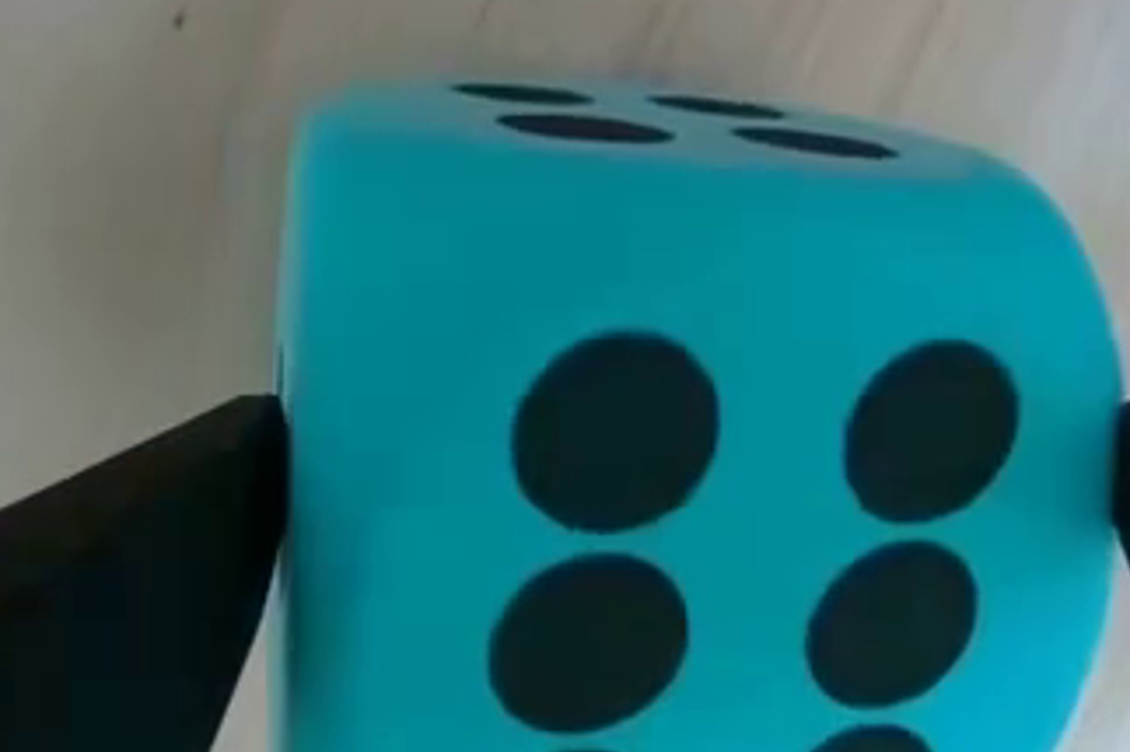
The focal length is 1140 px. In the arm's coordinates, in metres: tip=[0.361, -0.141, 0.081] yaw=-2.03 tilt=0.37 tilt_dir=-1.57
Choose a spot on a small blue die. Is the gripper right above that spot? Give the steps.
Small blue die: pixel (701, 362)
Spot straight below the gripper: (688, 451)
Offset right in the image ≈ -0.004 m
Offset up in the image ≈ 0.012 m
Image right, in the arm's axes = (cos(yaw), sin(yaw)) = (cos(-2.03), sin(-2.03)) = (-0.443, -0.896)
Image up, in the arm's axes = (-sin(yaw), cos(yaw)) = (0.896, -0.443)
Move = offset right × image right + offset up × image up = -0.004 × (-0.443, -0.896) + 0.012 × (0.896, -0.443) = (0.013, -0.002) m
Goal = tip + move = (0.361, -0.141) + (0.013, -0.002) = (0.374, -0.143) m
Distance to move = √(0.013² + (-0.002)²) = 0.013 m
Lined up (within 0.02 m)? 0.013 < 0.02, so yes
